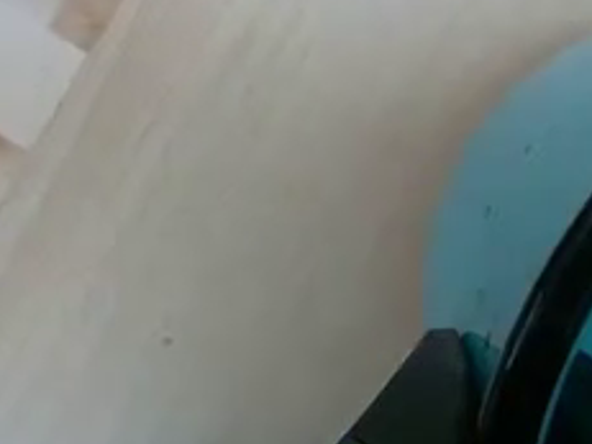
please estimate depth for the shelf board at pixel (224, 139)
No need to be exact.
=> Estimated at 17 cm.
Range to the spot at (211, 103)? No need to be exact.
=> The depth is 17 cm.
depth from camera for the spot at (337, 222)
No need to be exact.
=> It's roughly 18 cm from the lens.
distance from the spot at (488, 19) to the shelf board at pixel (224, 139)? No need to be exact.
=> Close to 6 cm.
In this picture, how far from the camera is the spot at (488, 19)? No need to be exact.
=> 16 cm, roughly.
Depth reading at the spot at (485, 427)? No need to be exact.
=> It's roughly 8 cm from the lens.
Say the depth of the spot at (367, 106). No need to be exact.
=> Its depth is about 17 cm.
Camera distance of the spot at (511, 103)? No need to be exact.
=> About 16 cm.
